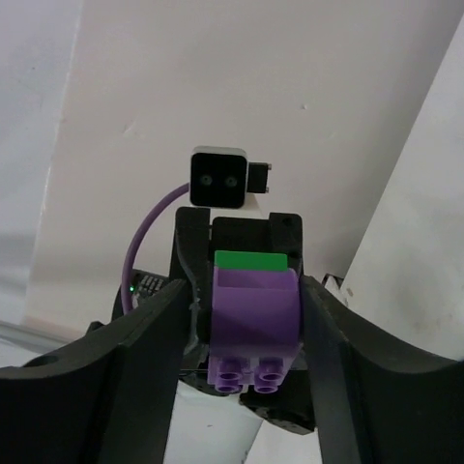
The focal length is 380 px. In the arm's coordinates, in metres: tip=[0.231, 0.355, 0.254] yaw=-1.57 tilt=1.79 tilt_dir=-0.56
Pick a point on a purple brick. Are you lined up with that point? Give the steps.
Purple brick: pixel (254, 334)
Where the gripper would land if lowered vertically: (244, 284)
Gap right in the image ≈ -0.011 m, ignoring height (the point only appears right of the landing spot because of the viewpoint)
Gap up in the image ≈ -0.014 m
Image right, in the arm's axes = (cos(yaw), sin(yaw)) = (cos(-1.57), sin(-1.57)) = (0.001, -1.000)
Image up, in the arm's axes = (-sin(yaw), cos(yaw)) = (1.000, 0.001)
Move = gap right · image right + gap up · image up = -0.011 · (0.001, -1.000) + (-0.014) · (1.000, 0.001) = (-0.014, 0.011) m
Target = tip + move = (0.231, 0.355) + (-0.014, 0.011) = (0.217, 0.366) m
Length of the move = √((-0.014)² + 0.011²) = 0.018 m
Lined up (within 0.02 m)? 0.018 < 0.02, so yes
